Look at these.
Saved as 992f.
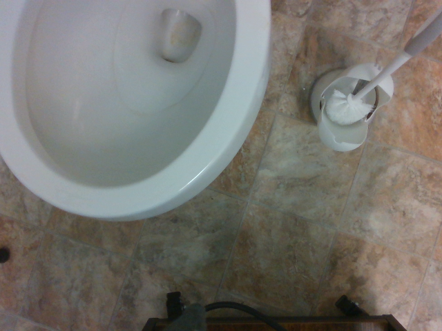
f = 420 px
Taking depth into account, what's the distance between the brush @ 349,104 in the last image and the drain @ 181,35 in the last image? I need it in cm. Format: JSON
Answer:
{"answer_cm": 34.8}
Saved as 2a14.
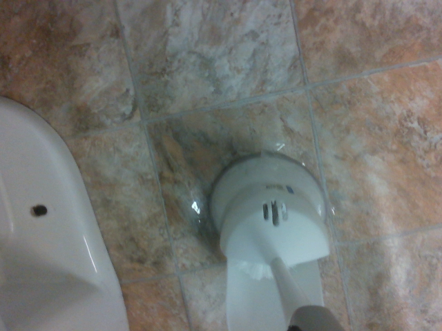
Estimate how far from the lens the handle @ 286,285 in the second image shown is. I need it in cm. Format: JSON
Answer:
{"answer_cm": 28.0}
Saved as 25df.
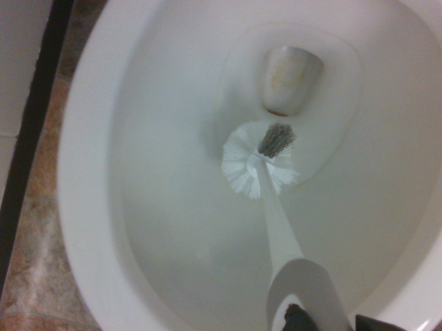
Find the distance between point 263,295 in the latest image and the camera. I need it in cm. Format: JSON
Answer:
{"answer_cm": 41.4}
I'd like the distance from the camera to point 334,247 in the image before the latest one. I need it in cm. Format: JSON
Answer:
{"answer_cm": 52.0}
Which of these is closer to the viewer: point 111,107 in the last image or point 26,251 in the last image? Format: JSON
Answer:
{"answer": "point 111,107 in the last image"}
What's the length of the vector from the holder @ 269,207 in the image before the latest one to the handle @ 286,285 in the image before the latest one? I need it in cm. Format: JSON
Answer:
{"answer_cm": 8.8}
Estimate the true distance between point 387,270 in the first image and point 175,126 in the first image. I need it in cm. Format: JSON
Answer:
{"answer_cm": 55.1}
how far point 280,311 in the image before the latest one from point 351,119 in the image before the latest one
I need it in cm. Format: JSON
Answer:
{"answer_cm": 23.2}
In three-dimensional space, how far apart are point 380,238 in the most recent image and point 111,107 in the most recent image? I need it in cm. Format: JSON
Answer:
{"answer_cm": 26.2}
